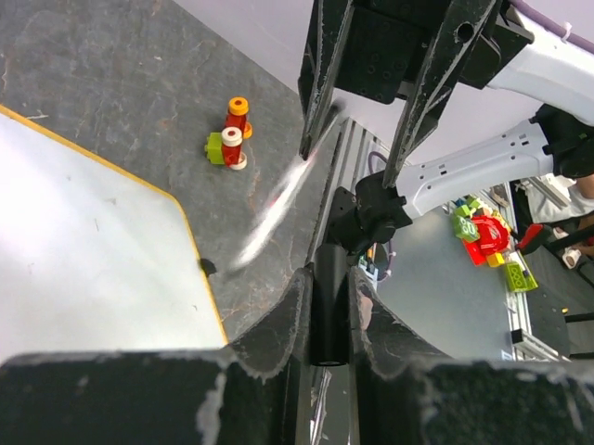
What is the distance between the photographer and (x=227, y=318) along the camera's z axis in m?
0.49

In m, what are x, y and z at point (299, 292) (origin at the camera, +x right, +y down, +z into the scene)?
(0.001, 0.020, 0.114)

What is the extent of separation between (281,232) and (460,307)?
1.339 ft

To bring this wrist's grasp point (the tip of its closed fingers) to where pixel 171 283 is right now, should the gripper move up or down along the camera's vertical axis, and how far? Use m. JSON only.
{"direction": "down", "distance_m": 0.039}

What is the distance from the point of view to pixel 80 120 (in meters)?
0.51

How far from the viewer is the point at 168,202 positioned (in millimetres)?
466

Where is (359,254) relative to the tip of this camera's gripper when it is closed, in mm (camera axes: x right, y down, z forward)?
(89, 32, 488)

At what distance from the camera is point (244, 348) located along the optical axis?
78 mm

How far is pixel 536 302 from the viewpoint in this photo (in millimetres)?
1297

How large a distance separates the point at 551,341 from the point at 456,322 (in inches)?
30.20

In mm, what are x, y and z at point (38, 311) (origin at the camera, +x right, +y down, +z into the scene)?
(-140, 49, 231)

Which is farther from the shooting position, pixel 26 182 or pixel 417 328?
pixel 417 328

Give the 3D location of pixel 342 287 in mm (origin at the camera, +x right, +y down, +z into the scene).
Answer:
(15, 21, 129)

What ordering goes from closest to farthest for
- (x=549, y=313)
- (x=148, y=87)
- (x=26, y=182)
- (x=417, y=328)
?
1. (x=26, y=182)
2. (x=148, y=87)
3. (x=417, y=328)
4. (x=549, y=313)

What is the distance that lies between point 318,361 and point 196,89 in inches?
23.75

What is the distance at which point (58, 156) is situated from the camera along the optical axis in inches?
12.22

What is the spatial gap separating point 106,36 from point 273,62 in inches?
11.69

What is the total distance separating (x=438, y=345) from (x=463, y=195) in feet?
0.97

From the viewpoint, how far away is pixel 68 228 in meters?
0.28

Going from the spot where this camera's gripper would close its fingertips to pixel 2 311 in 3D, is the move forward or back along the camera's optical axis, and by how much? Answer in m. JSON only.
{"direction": "forward", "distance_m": 0.061}

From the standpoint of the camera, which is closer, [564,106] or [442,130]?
[564,106]

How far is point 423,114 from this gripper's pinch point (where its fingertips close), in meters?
0.10

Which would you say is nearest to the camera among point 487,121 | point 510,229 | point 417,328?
point 417,328

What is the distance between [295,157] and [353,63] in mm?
465

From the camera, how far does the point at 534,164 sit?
0.46m

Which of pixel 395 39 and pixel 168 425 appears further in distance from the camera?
pixel 395 39

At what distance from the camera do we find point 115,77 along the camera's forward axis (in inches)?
22.29
